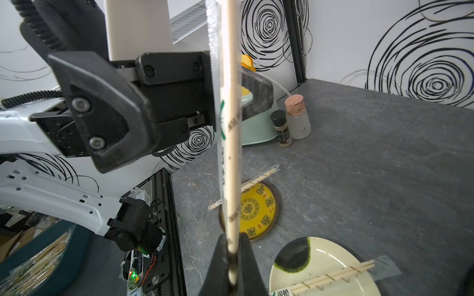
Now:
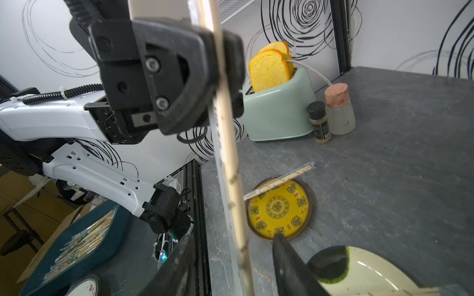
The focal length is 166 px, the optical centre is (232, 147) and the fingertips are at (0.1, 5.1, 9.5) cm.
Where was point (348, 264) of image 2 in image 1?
[310, 252]
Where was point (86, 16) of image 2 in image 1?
[48, 33]
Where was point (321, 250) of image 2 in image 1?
[287, 244]
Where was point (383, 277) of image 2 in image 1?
[335, 258]
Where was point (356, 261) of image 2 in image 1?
[315, 248]
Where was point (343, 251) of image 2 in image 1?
[305, 242]
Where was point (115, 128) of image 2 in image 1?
[70, 139]
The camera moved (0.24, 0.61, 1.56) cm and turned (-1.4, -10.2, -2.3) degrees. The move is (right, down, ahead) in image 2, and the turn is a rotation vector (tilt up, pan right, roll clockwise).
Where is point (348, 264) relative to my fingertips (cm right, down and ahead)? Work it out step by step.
Match in image 1: (310, 252)
Lens distortion: small
Corrected for the turn = (310, 252) rotated by (1.4, 10.2, 2.3) degrees = (343, 261)
Shift in x = 343 - 348 = -5 px, too small to triangulate
Depth by eye ~ 25.2 cm
Right of the camera ~ 17.8 cm
Down from the camera ~ 16.7 cm
From the fingertips = (right, down, depth) - fingertips = (17.8, 16.7, 25.2) - (0.1, 5.1, 9.5) = (17.7, 11.6, 15.7) cm
Would closing now pinch that exact spot? no
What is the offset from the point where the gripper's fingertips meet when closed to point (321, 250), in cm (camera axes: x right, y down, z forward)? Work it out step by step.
Match in image 1: (287, 244)
Lens distortion: small
Corrected for the turn = (287, 244) rotated by (1.4, 10.2, 2.3) degrees = (317, 249)
Shift in x = 317 - 321 = -4 px, too small to triangulate
Depth by eye ~ 27.2 cm
Right of the camera ~ 14.7 cm
Down from the camera ~ 15.9 cm
From the fingertips = (right, down, depth) - fingertips = (14.7, 15.9, 27.2) - (0.1, 5.1, 9.5) = (14.6, 10.8, 17.7) cm
Would closing now pinch that exact spot? no
